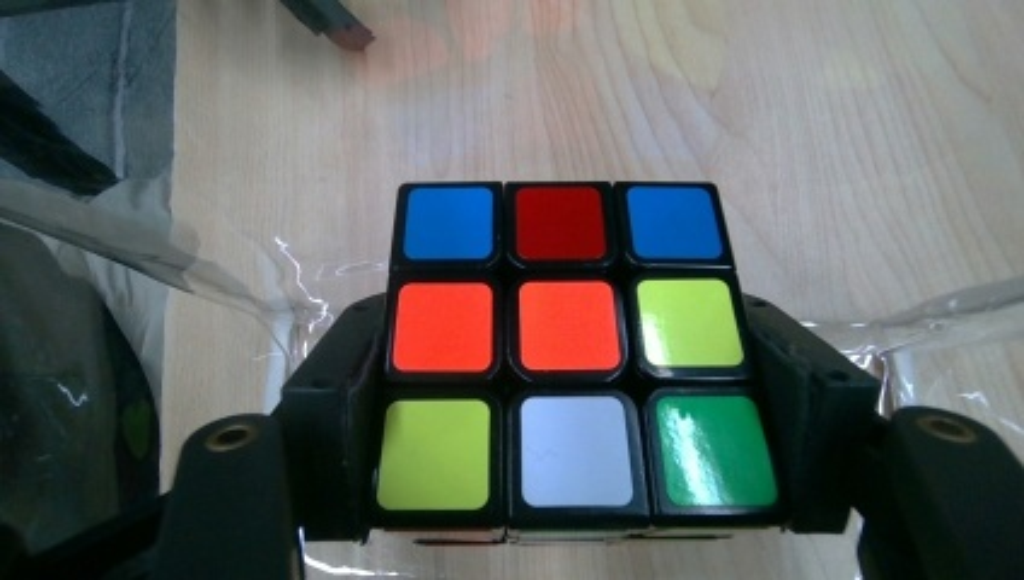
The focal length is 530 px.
Distance (the colour cube near column 576, row 356, the bag near column 228, row 283) = 7.7 inches
the colour cube grasp width = 2.2 inches
